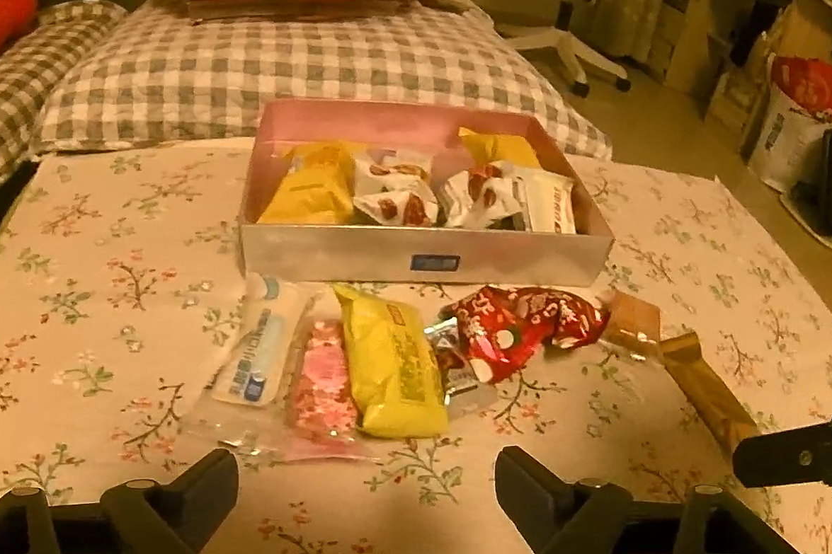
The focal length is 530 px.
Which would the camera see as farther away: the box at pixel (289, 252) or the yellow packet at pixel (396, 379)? the box
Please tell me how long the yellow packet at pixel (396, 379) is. 70 millimeters
